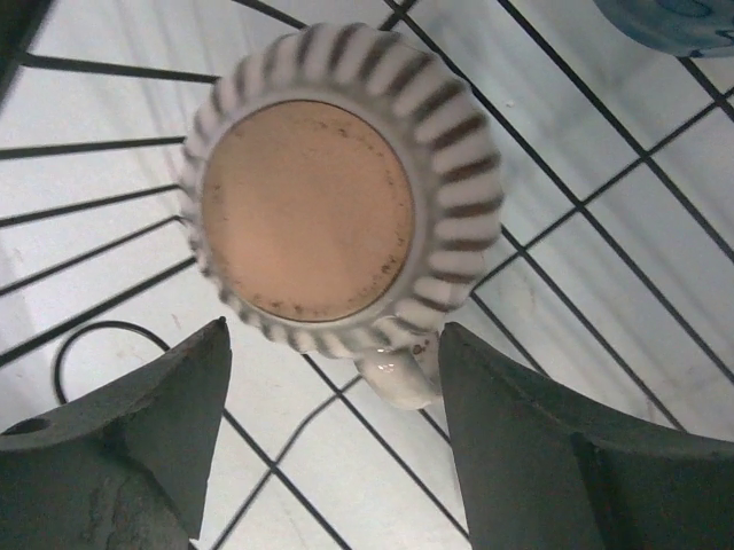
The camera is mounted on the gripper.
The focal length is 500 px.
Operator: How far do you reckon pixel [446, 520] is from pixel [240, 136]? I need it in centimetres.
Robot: 23.5
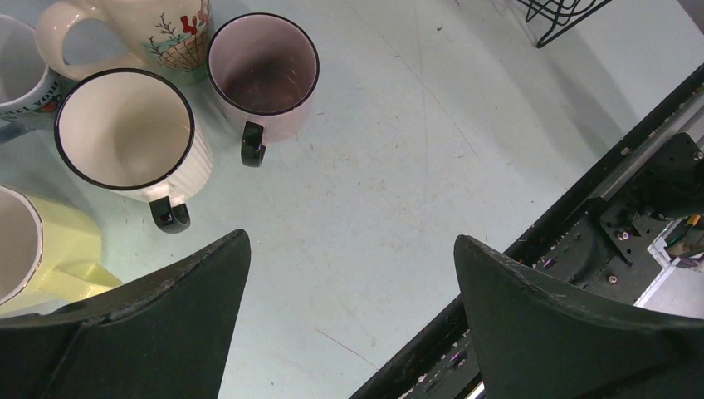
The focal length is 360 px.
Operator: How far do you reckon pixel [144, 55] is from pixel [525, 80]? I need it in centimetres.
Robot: 41.6
